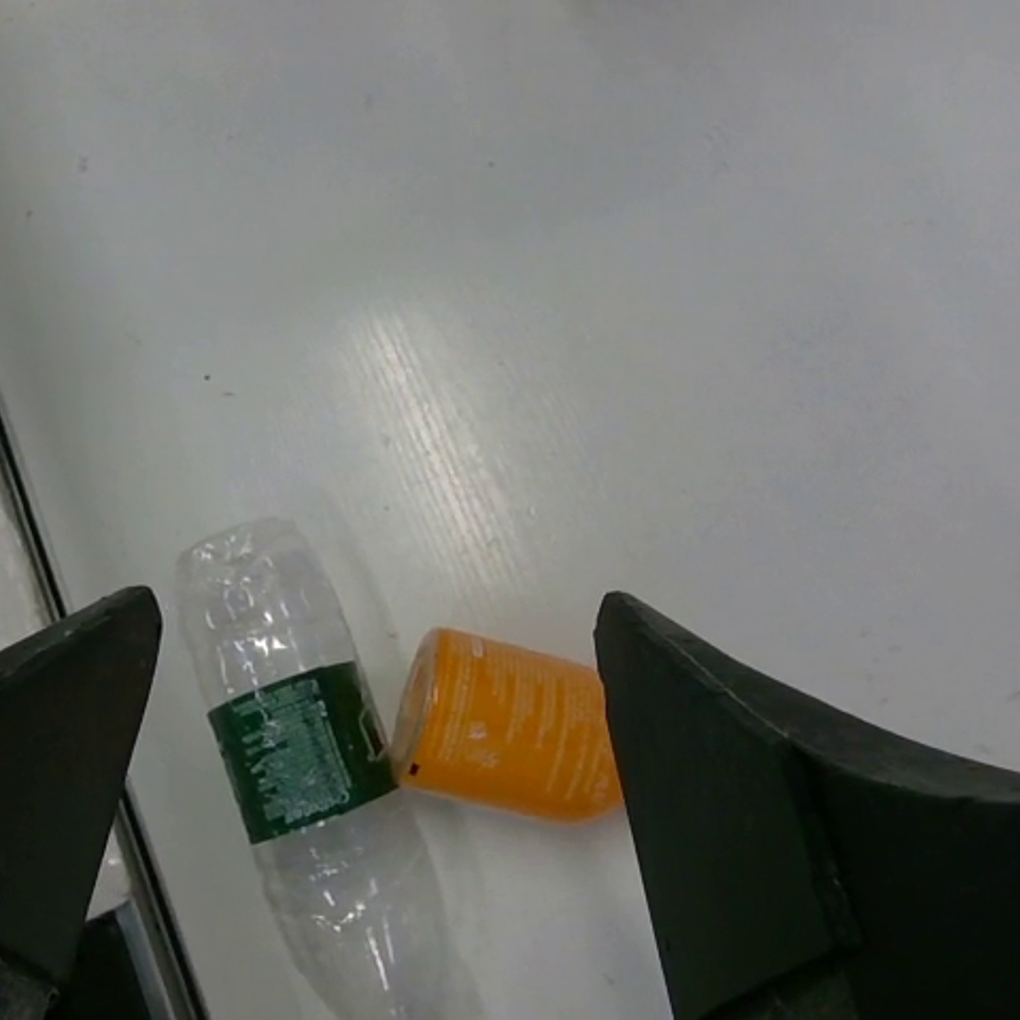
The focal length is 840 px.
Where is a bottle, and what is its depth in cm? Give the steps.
Location: (341, 855)
Edge pixels: (241, 806), (388, 757)
Size in the image = sqrt((388 - 241)**2 + (806 - 757)**2) = 155 px
Real size ~ 5.9 cm
Distance from the camera = focal length * real size / size in the image = 840 * 5.9 / 155 = 32.0 cm
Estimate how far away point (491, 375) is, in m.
0.404
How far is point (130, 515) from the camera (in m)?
0.408
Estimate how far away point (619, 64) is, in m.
0.437
